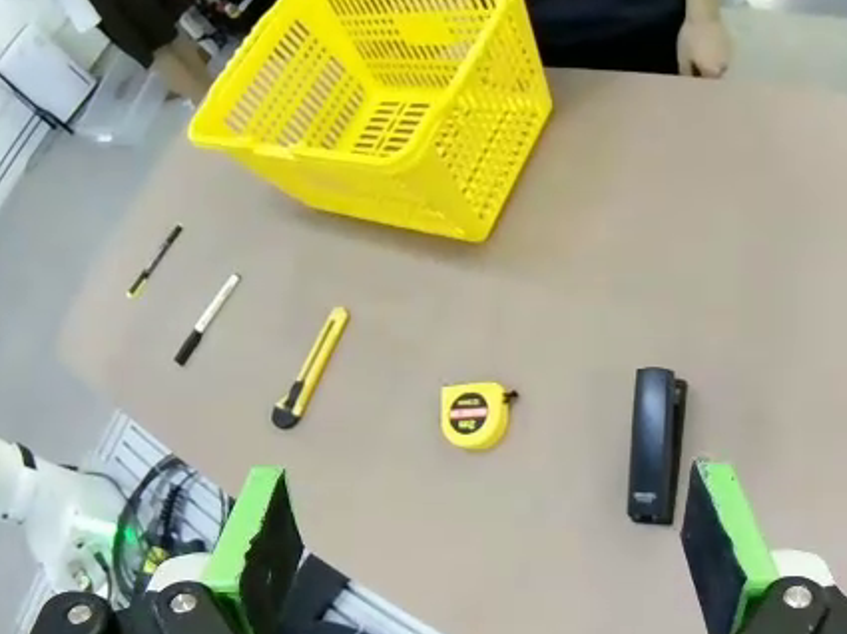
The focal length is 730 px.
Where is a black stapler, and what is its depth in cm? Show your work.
Pixel: (656, 391)
Edge pixels: (648, 523), (662, 368)
Size in the image = sqrt((662 - 648)**2 + (523 - 368)**2) = 156 px
Real size ~ 11.7 cm
Depth = focal length * real size / size in the image = 730 * 11.7 / 156 = 54.8 cm
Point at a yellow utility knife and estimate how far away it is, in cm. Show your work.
Pixel: (289, 409)
Edge pixels: (279, 427), (347, 312)
Size in the image = sqrt((347 - 279)**2 + (427 - 312)**2) = 134 px
Real size ~ 14.3 cm
Depth = focal length * real size / size in the image = 730 * 14.3 / 134 = 77.9 cm
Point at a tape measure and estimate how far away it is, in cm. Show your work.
Pixel: (475, 409)
Edge pixels: (479, 383), (479, 449)
Size in the image = 449 - 383 = 66 px
Real size ~ 5.9 cm
Depth = focal length * real size / size in the image = 730 * 5.9 / 66 = 65.3 cm
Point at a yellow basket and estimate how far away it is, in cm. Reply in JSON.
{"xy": [387, 92], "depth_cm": 92.3}
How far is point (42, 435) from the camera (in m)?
2.266
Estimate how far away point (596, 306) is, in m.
0.649
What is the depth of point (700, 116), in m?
0.701
